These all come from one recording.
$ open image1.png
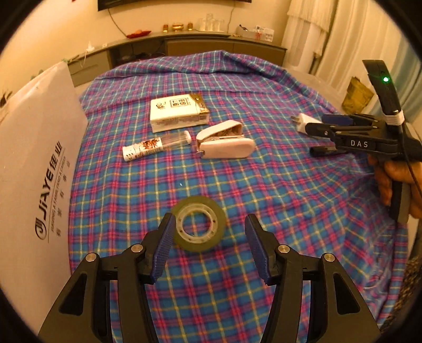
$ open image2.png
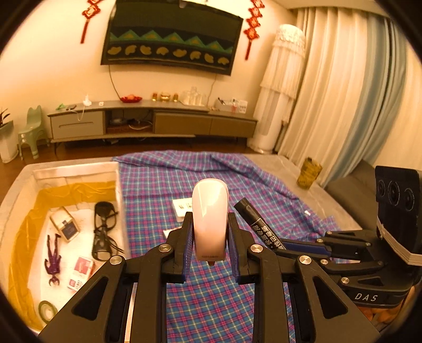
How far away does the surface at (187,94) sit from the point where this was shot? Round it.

151cm

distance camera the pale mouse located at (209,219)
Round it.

10cm

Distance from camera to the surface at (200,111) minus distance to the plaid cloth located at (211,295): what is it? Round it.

127cm

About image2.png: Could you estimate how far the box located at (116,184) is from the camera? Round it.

23cm

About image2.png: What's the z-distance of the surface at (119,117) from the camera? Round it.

145cm

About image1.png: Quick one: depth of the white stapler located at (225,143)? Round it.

16cm

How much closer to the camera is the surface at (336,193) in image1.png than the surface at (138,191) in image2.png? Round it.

25cm

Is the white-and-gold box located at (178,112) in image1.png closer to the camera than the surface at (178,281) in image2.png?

nope

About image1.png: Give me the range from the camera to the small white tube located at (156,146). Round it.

17cm

